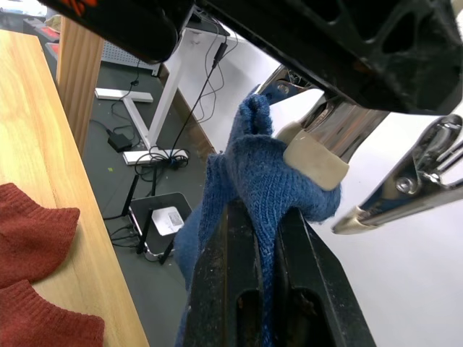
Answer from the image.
### Let me know the depth of the blue sock at (249, 181). Give it in millimeters.
80

### Give an estimate of the overall length of the cream-padded clip at (318, 155). Give it in millimeters.
20

### How far apart, point to point, are the blue sock at (249, 181) and the cream-padded clip at (318, 155) in millimeters?
23

